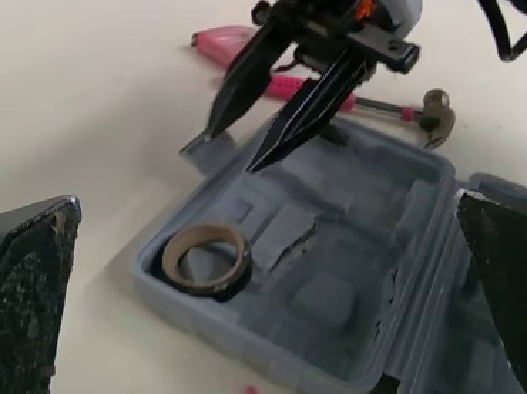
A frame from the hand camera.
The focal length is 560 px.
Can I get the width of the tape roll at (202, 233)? roughly 1.6 in
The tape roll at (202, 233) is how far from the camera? Maybe 10.7 in.
